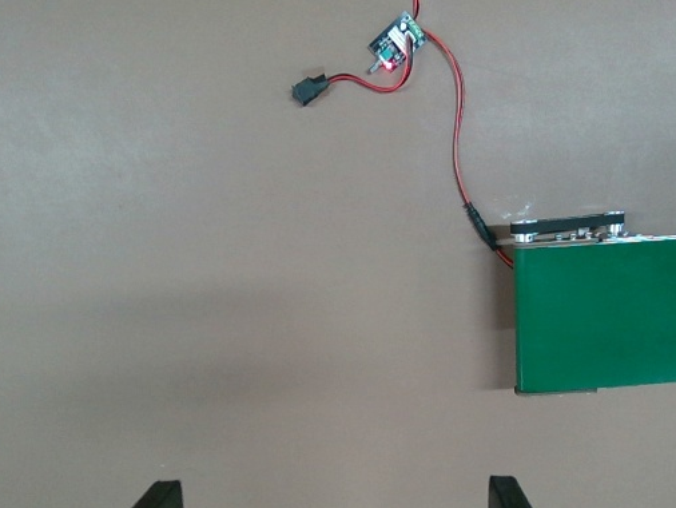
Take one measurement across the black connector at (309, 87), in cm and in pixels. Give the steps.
True size ≈ 3.8 cm
Edges: (295, 98), (325, 75)
Size in the image = √((325 - 295)² + (98 - 75)²) = 38 px
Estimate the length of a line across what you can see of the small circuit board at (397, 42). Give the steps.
True size ≈ 6.4 cm
Edges: (368, 69), (417, 25)
Size in the image = √((417 - 368)² + (69 - 25)²) = 66 px
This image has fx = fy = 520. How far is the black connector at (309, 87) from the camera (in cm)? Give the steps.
Depth = focal length × true size / size in the image = 520 × 3.8 / 38 = 52.0 cm
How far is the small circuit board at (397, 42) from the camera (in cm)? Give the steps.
Depth = focal length × true size / size in the image = 520 × 6.4 / 66 = 50.4 cm
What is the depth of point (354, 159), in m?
0.555
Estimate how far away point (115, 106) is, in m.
0.546
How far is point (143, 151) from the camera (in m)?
0.555
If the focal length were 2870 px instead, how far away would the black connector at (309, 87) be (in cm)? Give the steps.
Depth = focal length × true size / size in the image = 2870 × 3.8 / 38 = 287.0 cm
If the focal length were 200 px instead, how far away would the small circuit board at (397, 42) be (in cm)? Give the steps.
Depth = focal length × true size / size in the image = 200 × 6.4 / 66 = 19.4 cm
